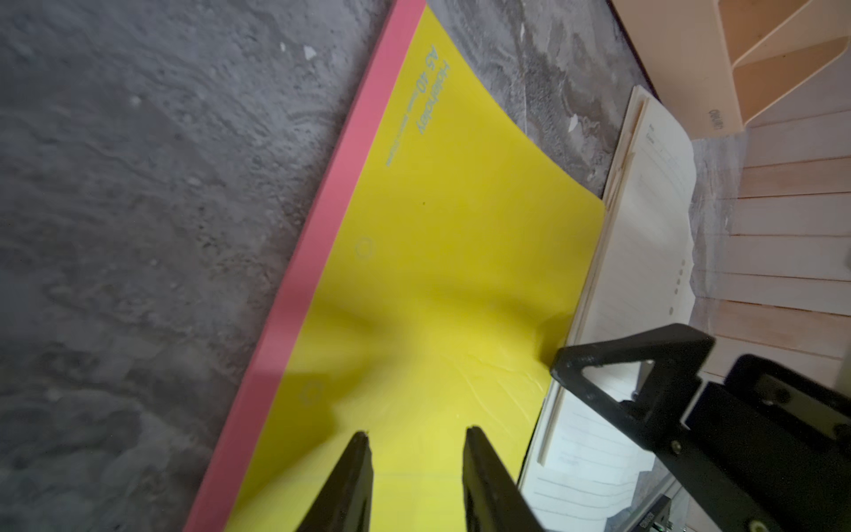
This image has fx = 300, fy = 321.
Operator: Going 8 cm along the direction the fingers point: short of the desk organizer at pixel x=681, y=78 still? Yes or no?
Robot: Yes.
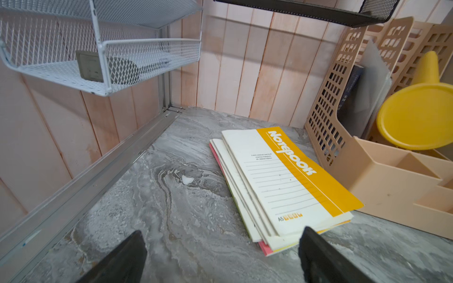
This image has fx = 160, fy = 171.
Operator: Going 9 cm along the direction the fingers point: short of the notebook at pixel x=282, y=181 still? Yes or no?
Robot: Yes.
